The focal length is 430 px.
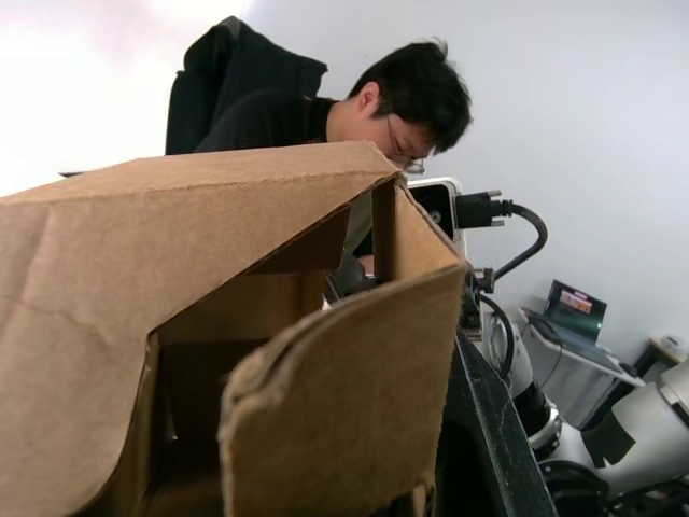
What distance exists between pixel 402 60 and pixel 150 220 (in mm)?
851

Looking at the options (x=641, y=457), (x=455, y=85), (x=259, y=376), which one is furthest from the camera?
(x=455, y=85)

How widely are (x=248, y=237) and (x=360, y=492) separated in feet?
0.128

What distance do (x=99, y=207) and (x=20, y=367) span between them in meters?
0.023

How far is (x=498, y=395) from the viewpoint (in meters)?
0.071

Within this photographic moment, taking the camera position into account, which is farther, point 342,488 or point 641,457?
point 641,457

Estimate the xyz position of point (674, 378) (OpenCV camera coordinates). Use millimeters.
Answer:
(261, 96, 330)

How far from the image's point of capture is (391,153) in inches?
33.62

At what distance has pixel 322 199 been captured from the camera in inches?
2.30

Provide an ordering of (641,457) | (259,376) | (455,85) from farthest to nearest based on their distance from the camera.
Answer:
(455,85) > (641,457) > (259,376)

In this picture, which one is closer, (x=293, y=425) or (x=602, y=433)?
(x=293, y=425)

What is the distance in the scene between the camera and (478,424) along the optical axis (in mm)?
66

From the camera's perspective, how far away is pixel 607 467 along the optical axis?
0.343m

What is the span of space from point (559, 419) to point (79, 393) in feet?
1.330

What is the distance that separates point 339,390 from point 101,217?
0.132ft

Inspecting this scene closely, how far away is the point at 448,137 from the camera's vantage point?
32.69 inches

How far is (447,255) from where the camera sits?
0.195 feet

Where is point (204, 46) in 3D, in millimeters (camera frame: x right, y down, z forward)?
(-349, -525, 1049)

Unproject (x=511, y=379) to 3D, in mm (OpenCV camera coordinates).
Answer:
(137, 100, 344)

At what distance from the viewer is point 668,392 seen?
0.327 m

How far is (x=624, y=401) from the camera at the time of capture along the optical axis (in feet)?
1.175

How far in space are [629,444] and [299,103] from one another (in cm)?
77.9

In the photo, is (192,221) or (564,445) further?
(564,445)
